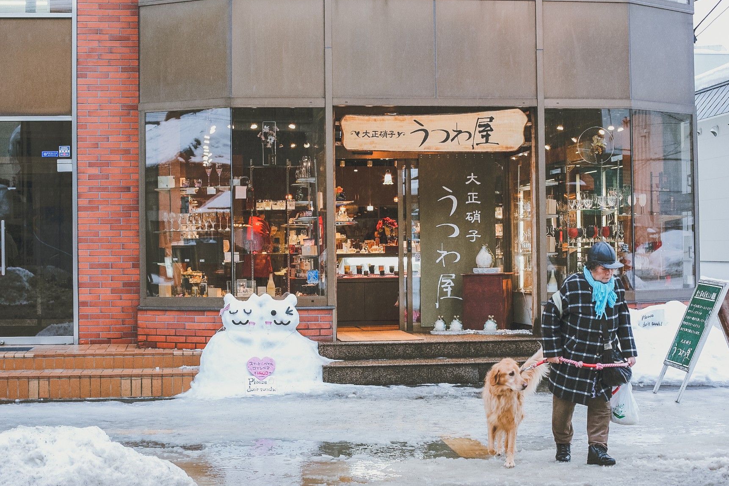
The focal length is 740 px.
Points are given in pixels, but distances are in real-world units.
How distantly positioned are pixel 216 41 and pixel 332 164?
225 cm

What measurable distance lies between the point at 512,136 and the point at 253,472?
244 inches

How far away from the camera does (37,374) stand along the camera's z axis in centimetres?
883

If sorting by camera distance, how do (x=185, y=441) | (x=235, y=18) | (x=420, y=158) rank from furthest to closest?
(x=420, y=158), (x=235, y=18), (x=185, y=441)

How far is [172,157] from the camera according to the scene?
32.7 feet

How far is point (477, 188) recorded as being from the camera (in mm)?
11668

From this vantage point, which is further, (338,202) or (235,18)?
(338,202)

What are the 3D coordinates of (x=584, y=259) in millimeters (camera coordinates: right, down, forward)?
(3178, 240, 10811)

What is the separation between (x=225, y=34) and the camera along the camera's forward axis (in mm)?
9742

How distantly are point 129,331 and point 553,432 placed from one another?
6304mm

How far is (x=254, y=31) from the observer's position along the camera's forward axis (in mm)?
9759

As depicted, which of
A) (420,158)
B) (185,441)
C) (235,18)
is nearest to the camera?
(185,441)

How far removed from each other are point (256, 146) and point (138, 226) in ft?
6.57

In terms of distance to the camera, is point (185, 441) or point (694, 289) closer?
point (185, 441)

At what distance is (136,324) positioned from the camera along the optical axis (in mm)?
10311

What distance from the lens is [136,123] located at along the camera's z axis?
10.2 m

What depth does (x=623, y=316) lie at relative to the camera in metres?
6.17

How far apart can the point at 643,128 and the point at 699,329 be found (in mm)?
3296

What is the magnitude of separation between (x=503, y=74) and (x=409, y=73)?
1308 mm

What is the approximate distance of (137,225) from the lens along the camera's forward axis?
33.6ft

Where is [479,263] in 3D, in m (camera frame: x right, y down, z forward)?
(1.76, 0.31, 11.42)

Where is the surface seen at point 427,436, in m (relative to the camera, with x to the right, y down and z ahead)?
(0.59, 1.83, 7.06)

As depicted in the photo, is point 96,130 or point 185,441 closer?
point 185,441
